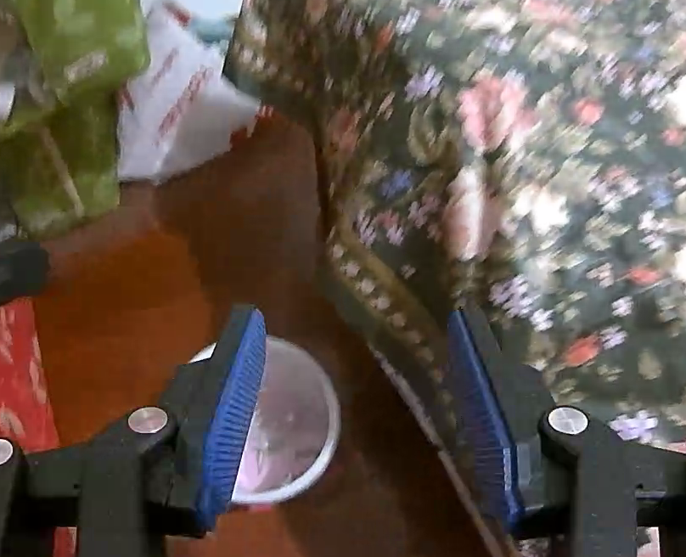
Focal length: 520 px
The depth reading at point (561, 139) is 32 cm.
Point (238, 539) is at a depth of 64 cm.
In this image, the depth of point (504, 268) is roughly 31 cm.
